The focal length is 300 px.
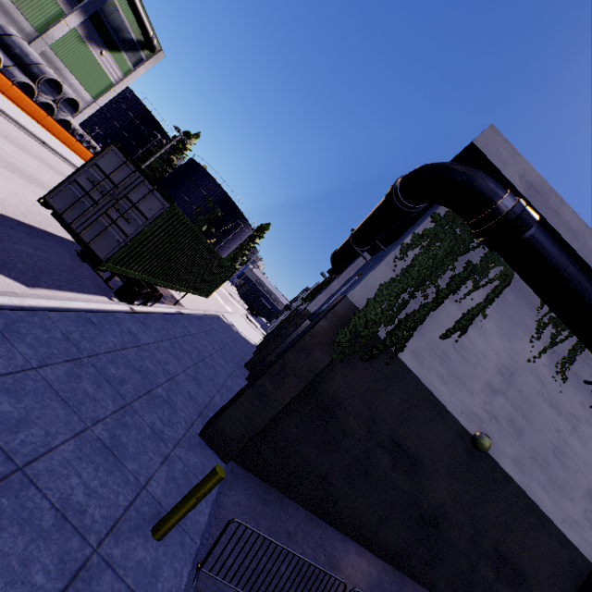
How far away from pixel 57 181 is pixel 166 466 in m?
17.1

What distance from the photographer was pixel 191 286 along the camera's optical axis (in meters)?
14.0

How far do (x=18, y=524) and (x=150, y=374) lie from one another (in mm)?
4564

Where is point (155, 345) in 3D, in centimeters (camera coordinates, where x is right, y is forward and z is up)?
(-428, 904, -151)

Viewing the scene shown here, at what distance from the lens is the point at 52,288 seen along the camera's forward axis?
7.29 metres

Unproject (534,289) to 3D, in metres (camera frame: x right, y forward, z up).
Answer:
(5.85, 7.27, 0.17)

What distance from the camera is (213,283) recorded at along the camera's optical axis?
16484mm

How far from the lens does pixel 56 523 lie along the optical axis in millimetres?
3230

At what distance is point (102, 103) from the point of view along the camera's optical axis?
3484cm

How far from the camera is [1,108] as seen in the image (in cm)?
1647

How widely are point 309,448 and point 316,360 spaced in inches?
93.8

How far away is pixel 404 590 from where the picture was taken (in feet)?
23.0

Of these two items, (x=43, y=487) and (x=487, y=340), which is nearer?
(x=43, y=487)

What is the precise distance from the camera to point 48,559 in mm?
2932

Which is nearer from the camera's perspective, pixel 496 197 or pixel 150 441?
pixel 150 441

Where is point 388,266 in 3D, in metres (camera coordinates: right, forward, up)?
(2.40, 7.66, 0.75)

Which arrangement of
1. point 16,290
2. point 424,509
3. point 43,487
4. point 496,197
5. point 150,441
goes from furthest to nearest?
point 424,509 > point 496,197 > point 16,290 > point 150,441 > point 43,487

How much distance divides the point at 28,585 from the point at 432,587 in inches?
362

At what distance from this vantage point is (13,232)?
7805 mm

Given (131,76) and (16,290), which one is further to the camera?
(131,76)

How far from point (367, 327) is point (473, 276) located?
3.58 meters

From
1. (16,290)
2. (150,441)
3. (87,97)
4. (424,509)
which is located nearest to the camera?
(150,441)

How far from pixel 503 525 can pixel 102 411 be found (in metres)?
10.2
